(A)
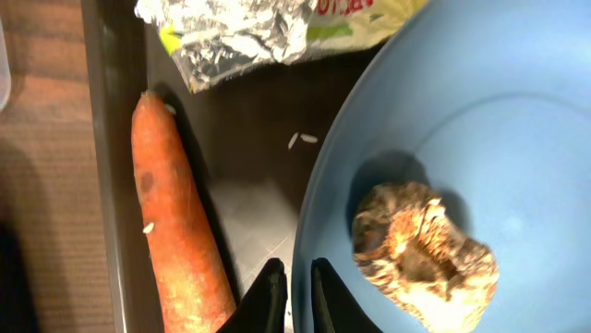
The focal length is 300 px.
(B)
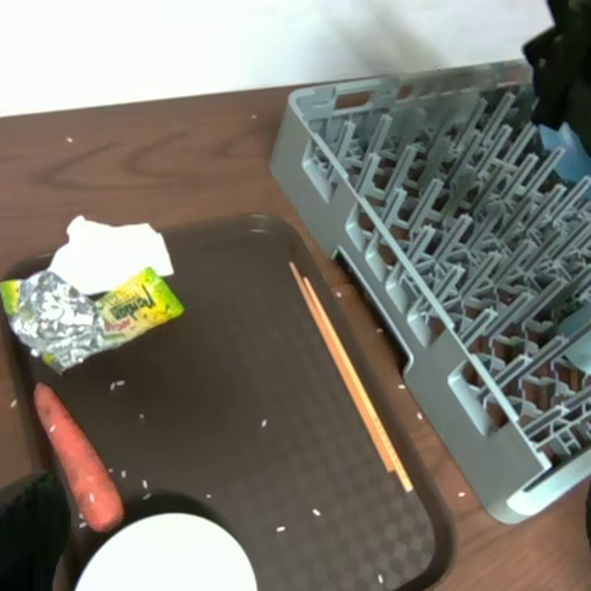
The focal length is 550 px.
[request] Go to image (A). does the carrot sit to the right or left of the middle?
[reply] Left.
